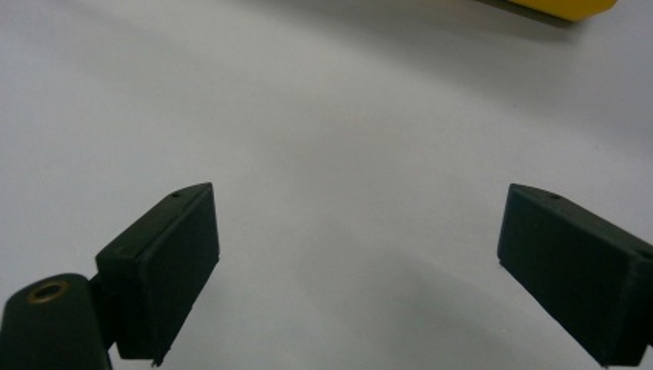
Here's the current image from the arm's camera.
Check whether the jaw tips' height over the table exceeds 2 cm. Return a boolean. true
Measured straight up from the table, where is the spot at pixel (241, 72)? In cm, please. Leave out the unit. 0.0
